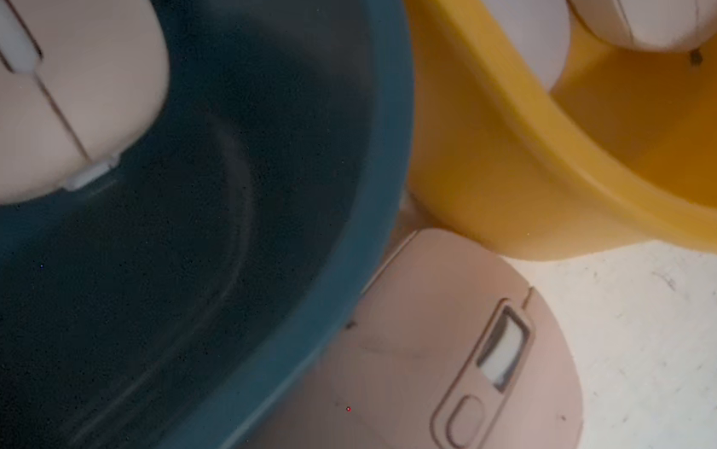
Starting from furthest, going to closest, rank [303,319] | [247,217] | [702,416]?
[702,416] → [247,217] → [303,319]

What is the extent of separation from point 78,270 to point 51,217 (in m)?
0.012

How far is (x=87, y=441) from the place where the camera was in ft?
0.350

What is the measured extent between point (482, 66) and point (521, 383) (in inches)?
2.29

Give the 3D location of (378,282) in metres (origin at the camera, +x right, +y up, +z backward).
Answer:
(0.004, -0.011, -0.112)

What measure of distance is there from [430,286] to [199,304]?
0.048 metres

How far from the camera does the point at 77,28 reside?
109mm

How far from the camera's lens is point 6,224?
114mm

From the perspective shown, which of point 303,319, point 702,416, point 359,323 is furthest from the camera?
point 702,416

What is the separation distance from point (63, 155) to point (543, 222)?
0.091 m

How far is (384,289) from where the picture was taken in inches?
4.38

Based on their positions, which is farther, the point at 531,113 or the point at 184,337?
the point at 184,337

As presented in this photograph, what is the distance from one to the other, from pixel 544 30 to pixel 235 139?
79mm

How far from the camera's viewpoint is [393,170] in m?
0.073

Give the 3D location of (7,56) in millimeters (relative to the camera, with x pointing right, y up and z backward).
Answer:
(-62, 27, -103)

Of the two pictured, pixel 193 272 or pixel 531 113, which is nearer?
pixel 531 113

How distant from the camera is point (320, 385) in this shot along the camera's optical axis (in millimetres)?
98

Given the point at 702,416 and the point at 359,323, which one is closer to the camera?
the point at 359,323

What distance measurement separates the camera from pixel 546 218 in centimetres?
10.8

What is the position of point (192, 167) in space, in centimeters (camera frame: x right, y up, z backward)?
(-3.6, 1.1, -12.7)

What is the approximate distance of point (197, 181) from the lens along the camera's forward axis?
126 mm

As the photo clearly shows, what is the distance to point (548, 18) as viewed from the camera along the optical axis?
14.6 cm

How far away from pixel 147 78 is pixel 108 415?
6.3 centimetres
